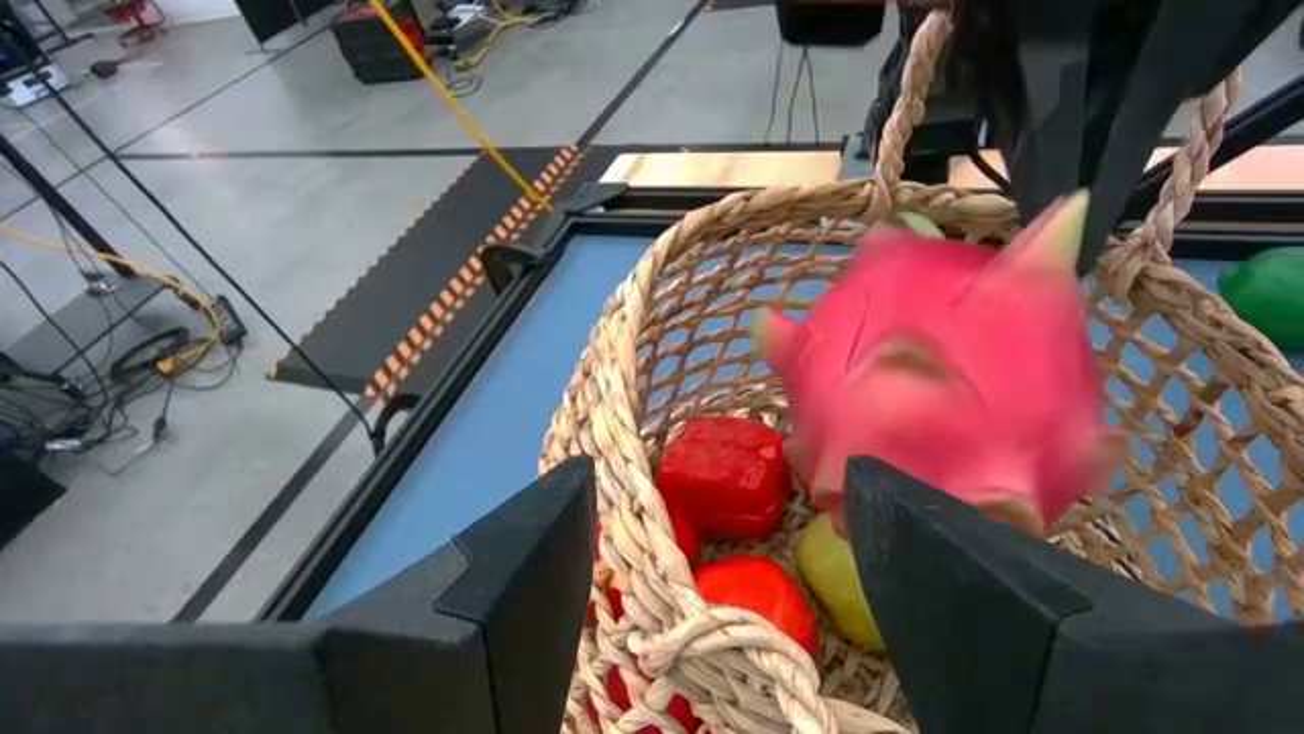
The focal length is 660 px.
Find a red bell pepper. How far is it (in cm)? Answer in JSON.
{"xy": [722, 469], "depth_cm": 38.9}
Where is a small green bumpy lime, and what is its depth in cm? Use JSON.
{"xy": [826, 561], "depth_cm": 33.3}
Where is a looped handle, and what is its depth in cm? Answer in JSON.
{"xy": [930, 39], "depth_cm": 25.1}
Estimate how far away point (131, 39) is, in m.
5.176
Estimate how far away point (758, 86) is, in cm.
284.4
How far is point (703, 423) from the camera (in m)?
0.420
